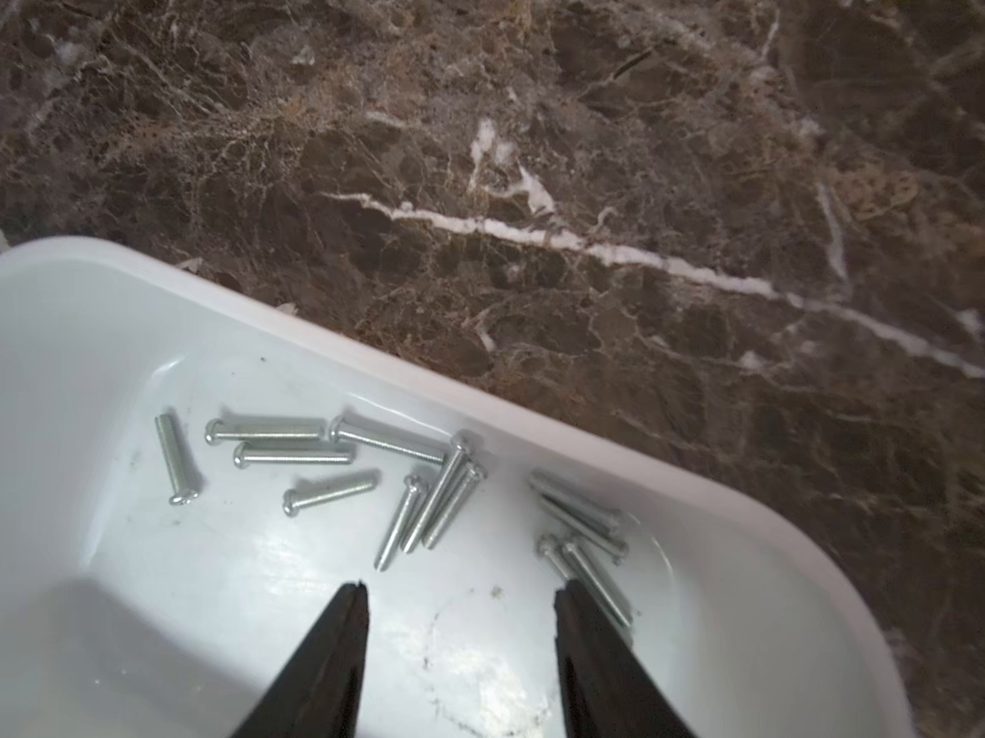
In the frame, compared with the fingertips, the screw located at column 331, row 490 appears higher.
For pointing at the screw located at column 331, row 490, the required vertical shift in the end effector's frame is down.
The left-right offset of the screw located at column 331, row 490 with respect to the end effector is 4.7 cm left.
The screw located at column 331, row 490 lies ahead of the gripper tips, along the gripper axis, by 5.9 cm.
